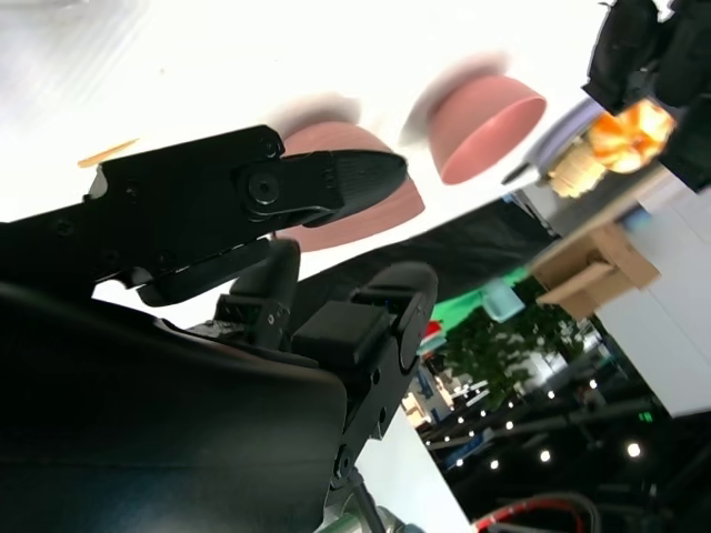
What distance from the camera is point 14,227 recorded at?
0.060 meters

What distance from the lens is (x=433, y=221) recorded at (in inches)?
30.12

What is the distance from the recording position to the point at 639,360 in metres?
2.465

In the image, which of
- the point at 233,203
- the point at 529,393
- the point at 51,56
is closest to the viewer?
the point at 233,203

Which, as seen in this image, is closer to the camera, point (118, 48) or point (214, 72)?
point (118, 48)

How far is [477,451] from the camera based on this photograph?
504.7cm

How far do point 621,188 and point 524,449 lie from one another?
4.093m

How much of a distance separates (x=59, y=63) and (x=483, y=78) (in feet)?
1.081

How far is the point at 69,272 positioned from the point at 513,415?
5505mm

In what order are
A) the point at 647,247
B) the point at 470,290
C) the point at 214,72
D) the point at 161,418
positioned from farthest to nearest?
the point at 647,247 > the point at 470,290 > the point at 214,72 > the point at 161,418

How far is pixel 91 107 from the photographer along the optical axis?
0.225 metres

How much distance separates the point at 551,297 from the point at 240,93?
1981 mm

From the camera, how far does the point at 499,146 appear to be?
462mm

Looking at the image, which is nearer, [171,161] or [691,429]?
[171,161]

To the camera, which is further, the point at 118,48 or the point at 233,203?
the point at 118,48

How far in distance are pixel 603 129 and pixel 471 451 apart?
5094 mm

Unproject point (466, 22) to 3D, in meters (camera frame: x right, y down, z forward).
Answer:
(0.084, -0.193, 0.339)

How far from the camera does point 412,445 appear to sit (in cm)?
236.3

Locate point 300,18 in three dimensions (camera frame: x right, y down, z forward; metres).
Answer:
(-0.034, -0.145, 0.251)

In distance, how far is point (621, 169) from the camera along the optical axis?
2.220ft

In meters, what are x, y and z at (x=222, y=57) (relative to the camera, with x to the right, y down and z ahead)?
(-0.076, -0.119, 0.244)

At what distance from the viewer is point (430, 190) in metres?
0.622
